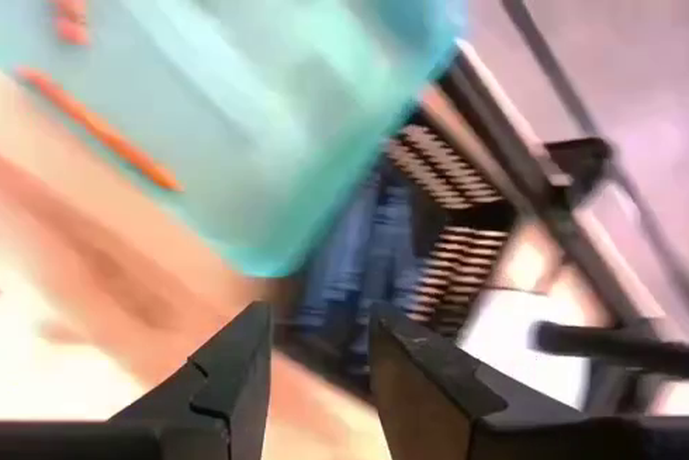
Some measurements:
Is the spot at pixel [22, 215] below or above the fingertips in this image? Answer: above
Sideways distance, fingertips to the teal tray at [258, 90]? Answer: 26 mm to the left
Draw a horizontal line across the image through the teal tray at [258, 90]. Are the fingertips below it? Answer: yes
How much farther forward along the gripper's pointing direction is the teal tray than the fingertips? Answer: 191 mm
